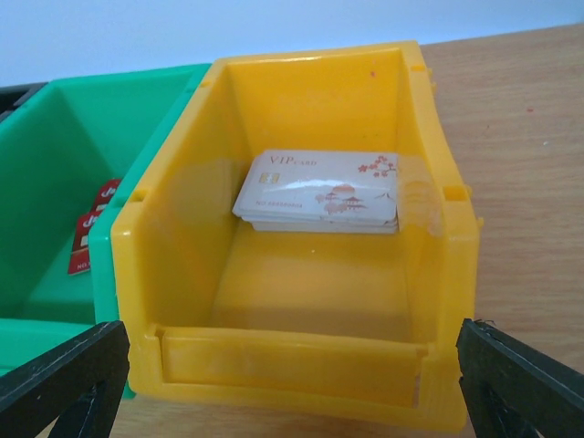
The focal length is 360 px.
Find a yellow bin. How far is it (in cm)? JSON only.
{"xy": [329, 324], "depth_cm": 17.2}
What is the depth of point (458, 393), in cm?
11.1
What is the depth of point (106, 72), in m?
0.442
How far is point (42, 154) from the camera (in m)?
0.223
